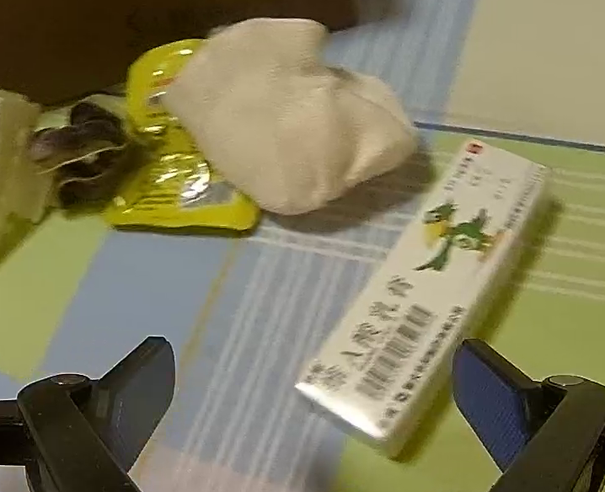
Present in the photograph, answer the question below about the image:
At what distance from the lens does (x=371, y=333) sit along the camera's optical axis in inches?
8.57

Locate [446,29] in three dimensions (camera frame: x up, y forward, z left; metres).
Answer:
(0.116, 0.319, -0.078)

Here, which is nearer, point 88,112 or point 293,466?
point 293,466

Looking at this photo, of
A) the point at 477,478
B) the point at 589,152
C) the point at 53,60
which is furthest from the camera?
the point at 53,60

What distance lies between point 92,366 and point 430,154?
18.1 cm

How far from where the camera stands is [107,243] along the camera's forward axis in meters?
0.30

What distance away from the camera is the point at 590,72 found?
0.925 ft

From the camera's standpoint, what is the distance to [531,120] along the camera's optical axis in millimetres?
277

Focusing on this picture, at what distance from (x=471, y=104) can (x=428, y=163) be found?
0.133ft

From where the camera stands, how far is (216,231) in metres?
0.29

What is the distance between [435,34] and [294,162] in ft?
0.42

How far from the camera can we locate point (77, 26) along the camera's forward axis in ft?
1.03

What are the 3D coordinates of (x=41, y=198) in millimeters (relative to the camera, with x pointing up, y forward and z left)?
(23, 312, 138)

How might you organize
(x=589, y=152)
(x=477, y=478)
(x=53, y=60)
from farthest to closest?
(x=53, y=60) > (x=589, y=152) > (x=477, y=478)

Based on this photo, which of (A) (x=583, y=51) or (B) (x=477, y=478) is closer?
(B) (x=477, y=478)

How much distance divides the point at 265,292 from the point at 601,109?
0.18 meters

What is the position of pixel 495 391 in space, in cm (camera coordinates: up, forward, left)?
(-2.6, 10.6, -3.4)

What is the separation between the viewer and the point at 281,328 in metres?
0.26

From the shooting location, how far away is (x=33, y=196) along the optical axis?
1.015ft

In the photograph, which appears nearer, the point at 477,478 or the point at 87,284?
the point at 477,478

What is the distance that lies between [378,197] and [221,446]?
126mm

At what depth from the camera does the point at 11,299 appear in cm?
29.6
